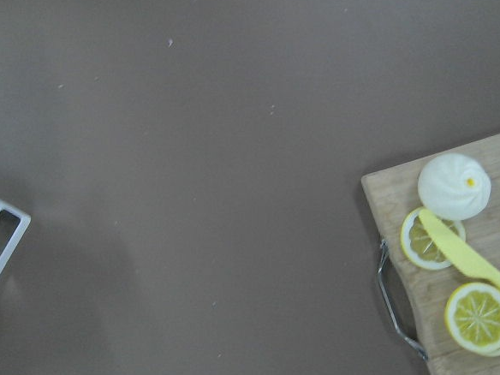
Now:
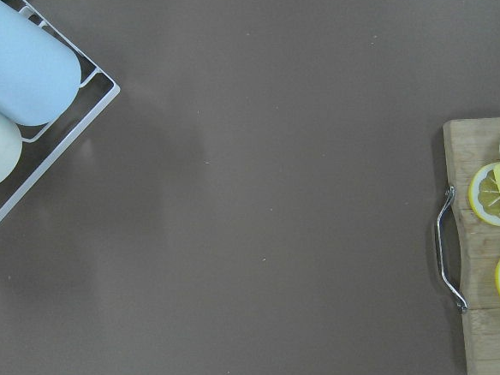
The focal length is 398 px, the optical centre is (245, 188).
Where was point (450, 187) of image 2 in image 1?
[383, 241]
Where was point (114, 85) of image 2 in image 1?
[22, 217]
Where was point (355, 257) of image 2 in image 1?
[309, 332]
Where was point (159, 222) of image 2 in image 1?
[103, 347]
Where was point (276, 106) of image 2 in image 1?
[195, 197]
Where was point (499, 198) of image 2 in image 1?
[431, 242]
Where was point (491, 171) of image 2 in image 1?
[416, 218]
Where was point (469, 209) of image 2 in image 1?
[406, 259]
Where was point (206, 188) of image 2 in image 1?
[143, 299]
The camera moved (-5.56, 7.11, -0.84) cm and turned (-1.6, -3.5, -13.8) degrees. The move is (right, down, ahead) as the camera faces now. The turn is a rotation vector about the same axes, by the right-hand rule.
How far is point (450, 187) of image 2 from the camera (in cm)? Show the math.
Same point in image 1: (383, 241)
Lens distortion: small
Without the rotation = (383, 241) rotated by (1.6, 3.5, 13.8) degrees = (394, 266)
Shift in y = 266 - 187 = 79 px
Pixels from centre = 266 - 188 = 78 px
Depth = (focal length * move down - pixels from centre * move ahead) / shift = (398 * 7.11 - 78 * (-0.84)) / 79 = (2829.78 - (-65.52)) / 79 = 2895.3 / 79 = 36.6 cm
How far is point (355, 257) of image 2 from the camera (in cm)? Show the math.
Same point in image 1: (309, 332)
Lens distortion: small
Without the rotation = (309, 332) rotated by (1.6, 3.5, 13.8) degrees = (298, 335)
Shift in y = 335 - 257 = 78 px
Pixels from centre = 335 - 188 = 147 px
Depth = (focal length * move down - pixels from centre * move ahead) / shift = (398 * 7.11 - 147 * (-0.84)) / 78 = (2829.78 - (-123.48)) / 78 = 2953.26 / 78 = 37.9 cm
